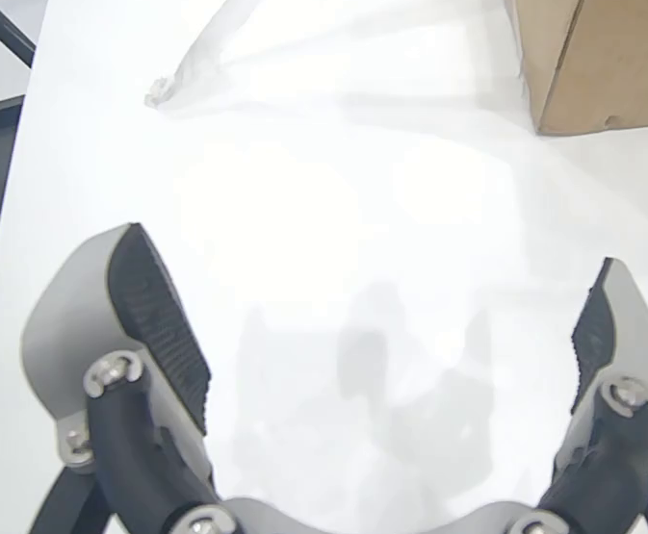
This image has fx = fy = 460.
Looking through the camera, the spot at column 381, row 35 is about 29.4 cm away.
Looking through the camera, the spot at column 601, row 468 is about 7.0 cm away.
Looking through the camera, the spot at column 460, row 195 is about 24.6 cm away.
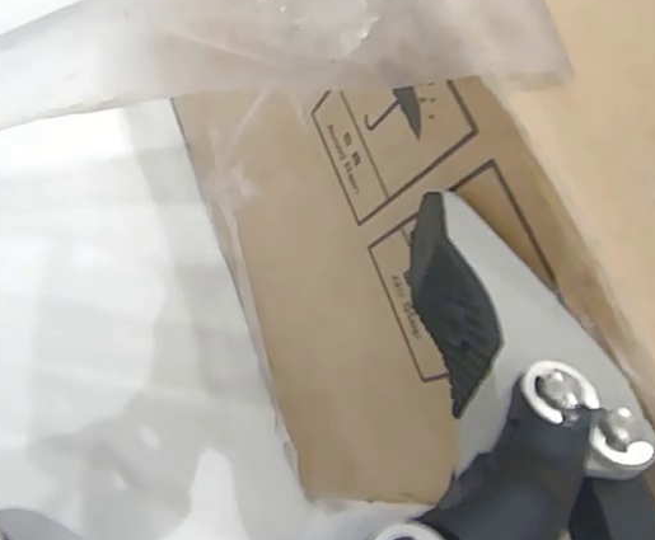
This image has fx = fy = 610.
Looking through the camera, the spot at column 593, row 0 is about 13.2 cm away.
Looking through the camera, the spot at column 237, row 436 is about 23.3 cm away.
Looking through the camera, the spot at column 560, row 343 is about 10.2 cm away.
